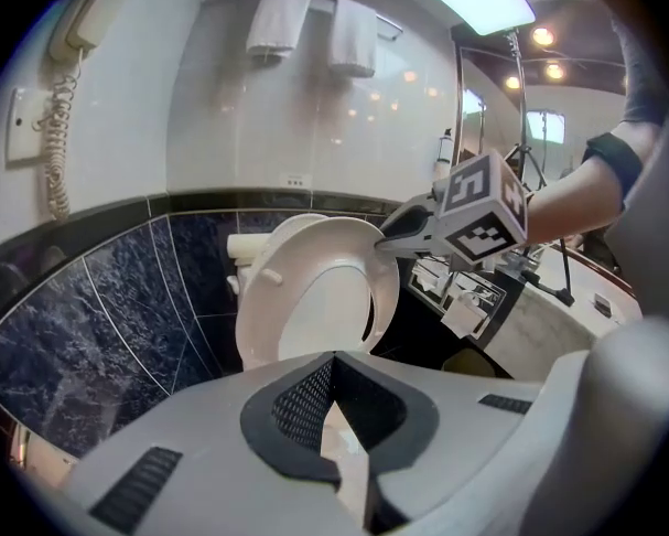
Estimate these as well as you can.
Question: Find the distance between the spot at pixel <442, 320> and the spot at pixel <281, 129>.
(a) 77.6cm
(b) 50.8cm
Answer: (a) 77.6cm

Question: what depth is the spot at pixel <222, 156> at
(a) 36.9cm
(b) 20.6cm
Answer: (a) 36.9cm

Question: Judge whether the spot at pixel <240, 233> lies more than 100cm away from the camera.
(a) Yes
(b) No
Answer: (b) No

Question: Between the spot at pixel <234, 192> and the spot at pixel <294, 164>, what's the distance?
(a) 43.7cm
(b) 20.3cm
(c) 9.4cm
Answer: (b) 20.3cm

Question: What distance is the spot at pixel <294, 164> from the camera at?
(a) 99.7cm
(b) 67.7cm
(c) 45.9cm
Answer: (c) 45.9cm

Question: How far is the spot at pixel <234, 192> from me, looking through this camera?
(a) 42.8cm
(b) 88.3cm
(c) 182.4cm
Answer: (a) 42.8cm

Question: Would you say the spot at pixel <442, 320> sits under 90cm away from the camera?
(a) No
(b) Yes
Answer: (b) Yes

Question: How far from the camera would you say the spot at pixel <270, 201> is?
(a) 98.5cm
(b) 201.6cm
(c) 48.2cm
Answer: (c) 48.2cm

